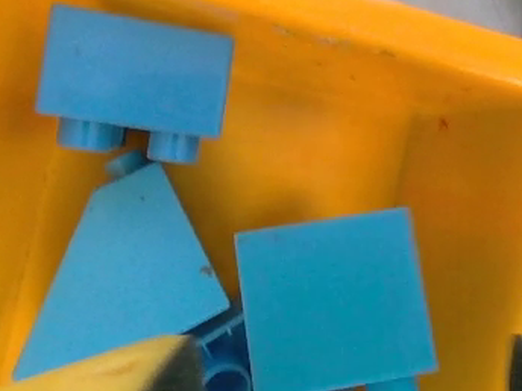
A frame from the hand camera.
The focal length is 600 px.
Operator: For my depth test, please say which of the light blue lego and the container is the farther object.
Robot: the container
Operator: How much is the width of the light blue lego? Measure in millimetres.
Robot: 34 mm
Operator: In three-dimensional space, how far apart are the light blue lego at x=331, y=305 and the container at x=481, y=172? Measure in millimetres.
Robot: 50 mm
